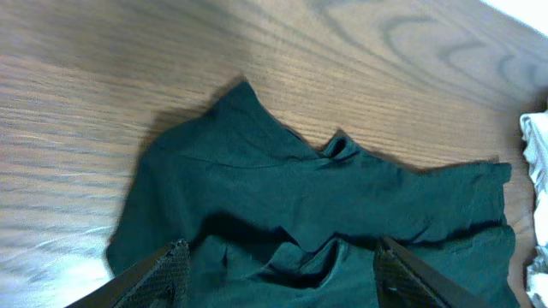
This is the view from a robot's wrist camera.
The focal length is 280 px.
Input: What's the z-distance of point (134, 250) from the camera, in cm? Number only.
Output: 19.6
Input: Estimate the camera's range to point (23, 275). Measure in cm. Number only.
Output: 17.4
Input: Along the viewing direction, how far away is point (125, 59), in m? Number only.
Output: 0.201
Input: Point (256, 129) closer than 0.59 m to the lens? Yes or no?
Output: Yes.
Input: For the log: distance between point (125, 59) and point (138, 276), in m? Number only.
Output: 0.185
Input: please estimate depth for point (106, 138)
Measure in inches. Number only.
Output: 7.7
